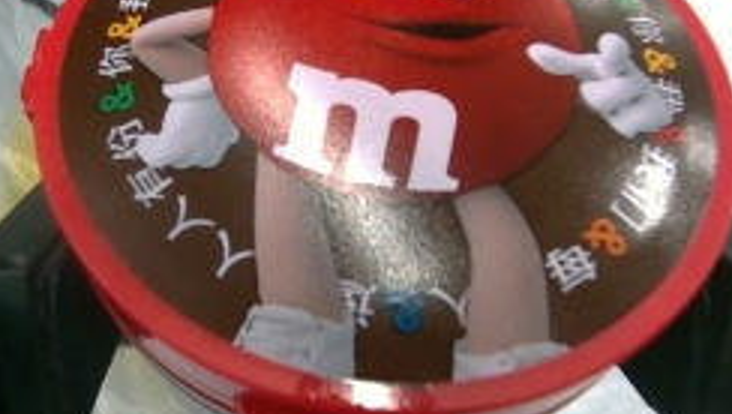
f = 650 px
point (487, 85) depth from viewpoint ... 7.0cm.
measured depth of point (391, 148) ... 6.5cm.
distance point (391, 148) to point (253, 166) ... 1.4cm.
